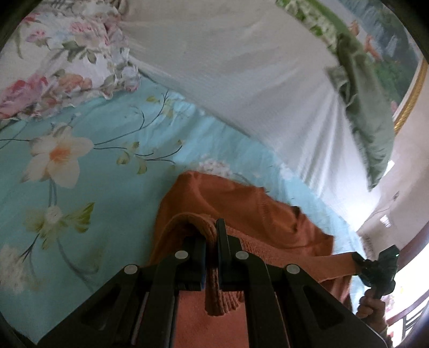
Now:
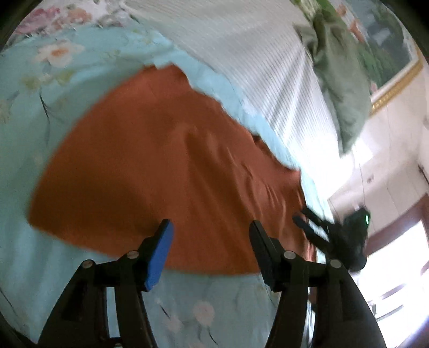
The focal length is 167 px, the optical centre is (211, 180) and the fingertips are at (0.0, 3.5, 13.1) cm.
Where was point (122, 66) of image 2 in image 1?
[148, 173]
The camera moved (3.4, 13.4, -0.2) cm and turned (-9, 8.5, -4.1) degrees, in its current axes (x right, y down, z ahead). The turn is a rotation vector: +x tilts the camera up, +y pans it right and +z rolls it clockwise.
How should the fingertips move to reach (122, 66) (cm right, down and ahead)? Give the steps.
Match in image 1: (148, 173)
Lens distortion: too large to triangulate
Estimated depth: about 18.5 cm
Right of the camera: about -13.7 cm
Down from the camera: about -17.5 cm
From the fingertips = (right, down, depth) - fingertips = (-13.7, -17.5, 18.5) - (0.0, 3.5, 13.1) = (-13.7, -21.0, 5.4) cm
Between the fingers? no
